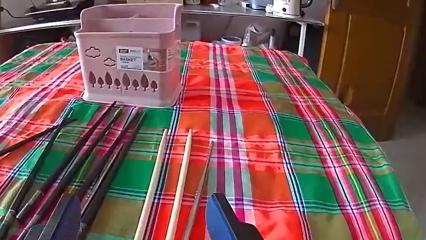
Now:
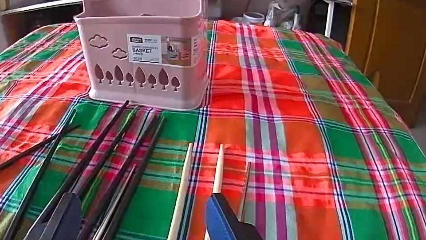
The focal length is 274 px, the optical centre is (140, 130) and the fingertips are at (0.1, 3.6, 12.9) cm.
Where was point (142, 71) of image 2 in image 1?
[128, 76]
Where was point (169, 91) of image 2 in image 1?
[149, 92]
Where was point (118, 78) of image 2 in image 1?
[108, 83]
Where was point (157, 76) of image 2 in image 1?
[139, 80]
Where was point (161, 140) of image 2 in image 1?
[142, 128]
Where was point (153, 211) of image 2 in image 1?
[136, 173]
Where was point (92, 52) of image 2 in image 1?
[88, 61]
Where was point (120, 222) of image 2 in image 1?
[111, 182]
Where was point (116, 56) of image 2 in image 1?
[107, 64]
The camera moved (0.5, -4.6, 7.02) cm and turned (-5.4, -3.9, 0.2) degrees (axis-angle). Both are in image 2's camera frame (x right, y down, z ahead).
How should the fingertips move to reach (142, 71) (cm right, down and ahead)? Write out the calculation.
Match in image 1: (128, 76)
Lens distortion: small
With the camera's turn undone = (128, 76) rotated by (5.4, 3.9, -0.2) degrees = (146, 49)
Shift in y = 49 - 71 = -22 px
Pixels from centre = 49 - 130 = -81 px
Depth = (focal length × move down - pixels from centre × move ahead) / shift = (274 × (-4.6) - (-81) × 7.02) / (-22) = (-1260.4 - (-568.62)) / (-22) = -691.78 / (-22) = 31.4 cm
Right of the camera = (x - centre x) × depth / focal length = (142 - 140) × 31.4 / 274 = 0.2 cm
Down from the camera = (y - centre y) × depth / focal length = (71 - 130) × 31.4 / 274 = -6.8 cm
Offset = (right, down, depth) - fingertips = (0.2, -6.8, 31.4) - (0.1, 3.6, 12.9) = (0.1, -10.4, 18.5) cm
Would closing now pinch that exact spot? no
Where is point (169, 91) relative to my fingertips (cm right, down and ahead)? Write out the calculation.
Match in image 1: (149, 92)
Lens distortion: small
With the camera's turn undone = (149, 92) rotated by (5.4, 3.9, -0.2) degrees = (168, 65)
Shift in y = 65 - 91 = -26 px
Pixels from centre = 65 - 130 = -65 px
Depth = (focal length × move down - pixels from centre × move ahead) / shift = (274 × (-4.6) - (-65) × 7.02) / (-26) = (-1260.4 - (-456.3)) / (-26) = -804.1 / (-26) = 30.9 cm
Right of the camera = (x - centre x) × depth / focal length = (169 - 140) × 30.9 / 274 = 3.3 cm
Down from the camera = (y - centre y) × depth / focal length = (91 - 130) × 30.9 / 274 = -4.4 cm
Offset = (right, down, depth) - fingertips = (3.3, -4.4, 30.9) - (0.1, 3.6, 12.9) = (3.2, -8.0, 18.0) cm
Would closing now pinch that exact spot? no
